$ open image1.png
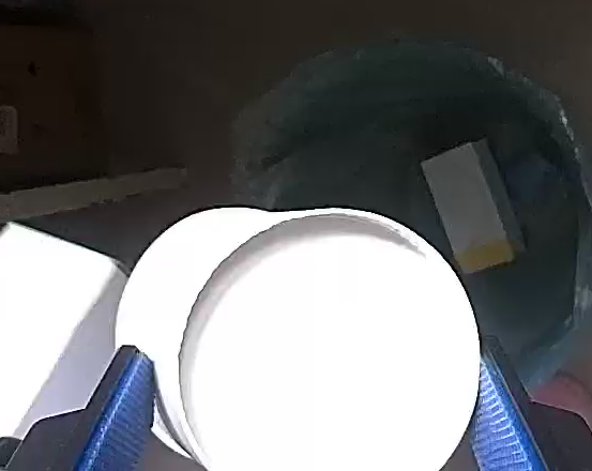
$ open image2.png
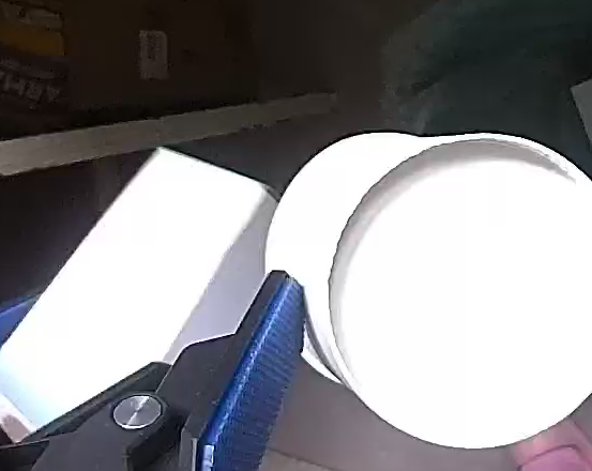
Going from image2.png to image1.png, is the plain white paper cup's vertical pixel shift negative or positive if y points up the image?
negative
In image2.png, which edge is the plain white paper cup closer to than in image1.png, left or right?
right
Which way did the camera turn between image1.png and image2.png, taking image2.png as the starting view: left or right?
right
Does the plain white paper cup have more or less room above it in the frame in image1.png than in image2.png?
more
